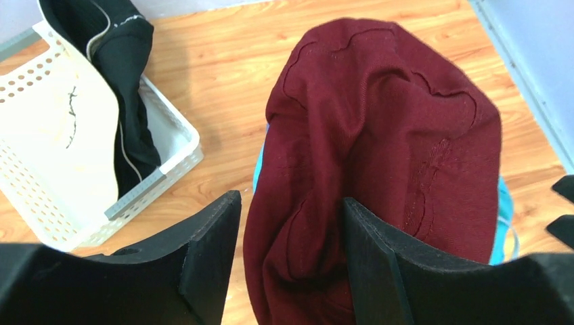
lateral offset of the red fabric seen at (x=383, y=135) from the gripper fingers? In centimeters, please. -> Right 4.5 centimeters
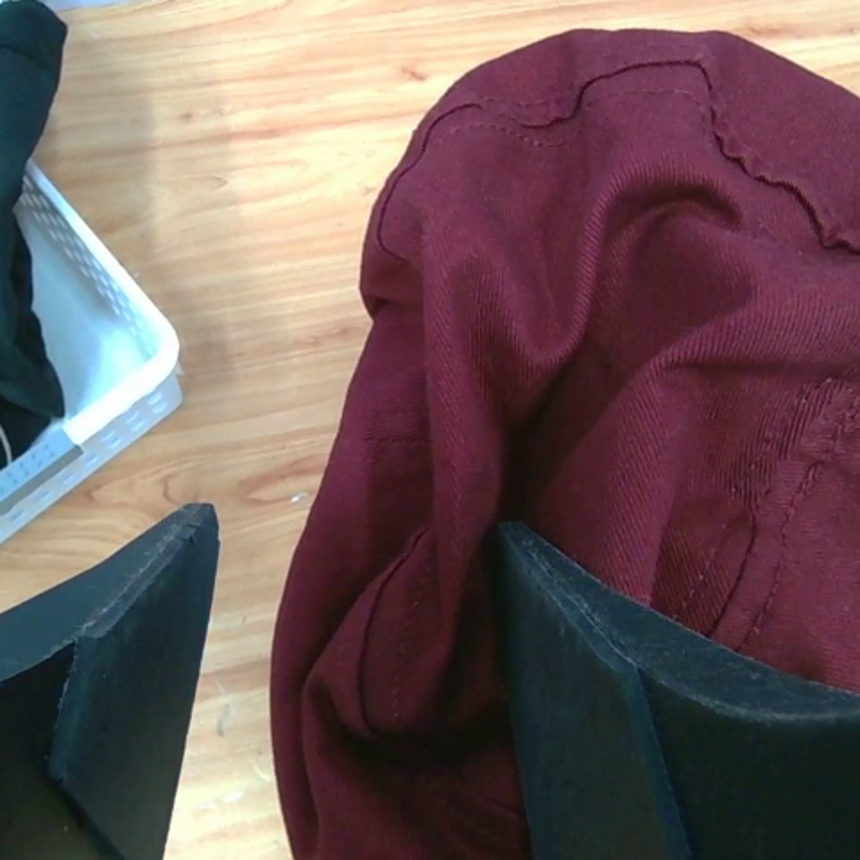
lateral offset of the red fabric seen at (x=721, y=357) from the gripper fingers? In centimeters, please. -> Right 5.9 centimeters
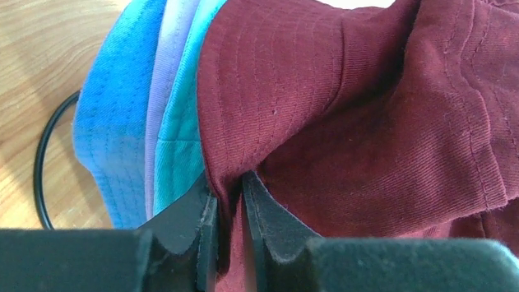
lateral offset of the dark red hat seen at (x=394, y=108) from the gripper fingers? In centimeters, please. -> Right 5.8 centimeters
